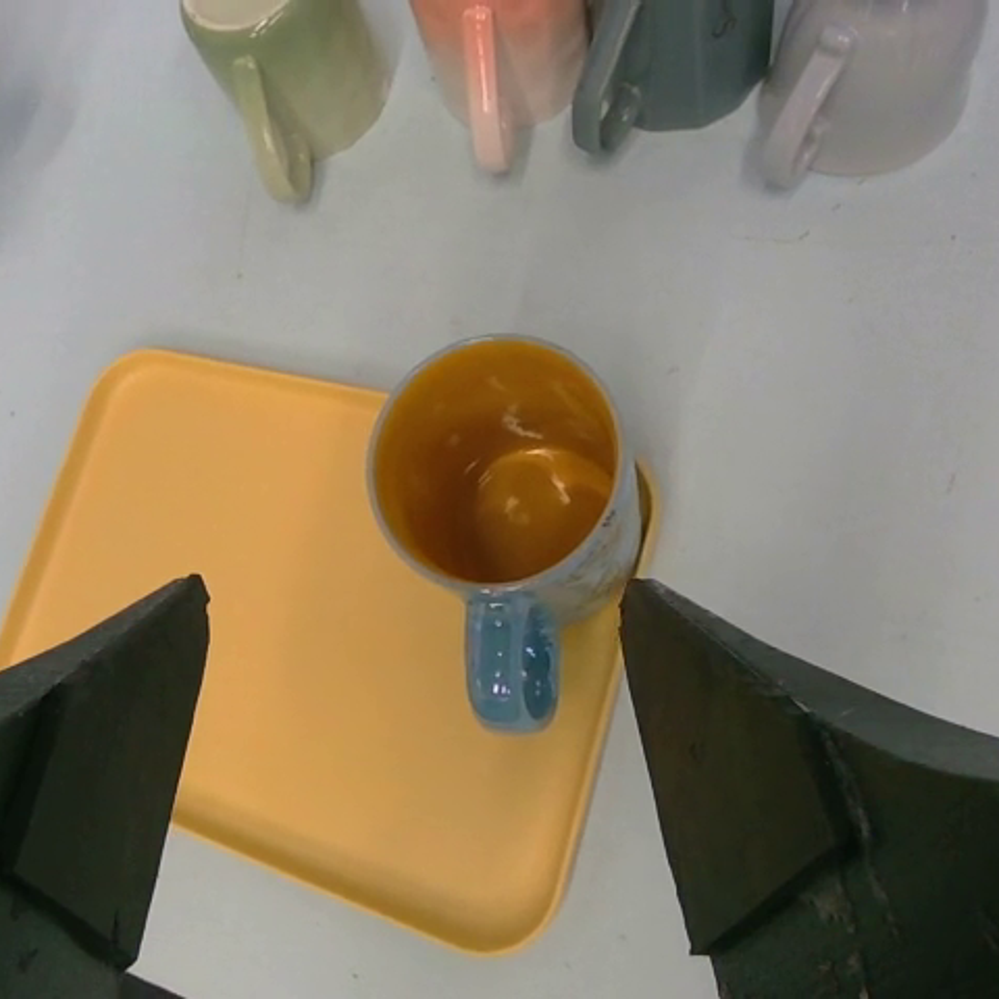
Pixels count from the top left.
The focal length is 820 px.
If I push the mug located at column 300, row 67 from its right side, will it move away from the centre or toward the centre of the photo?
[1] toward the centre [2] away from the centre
[2] away from the centre
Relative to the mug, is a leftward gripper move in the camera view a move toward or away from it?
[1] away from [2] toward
[2] toward
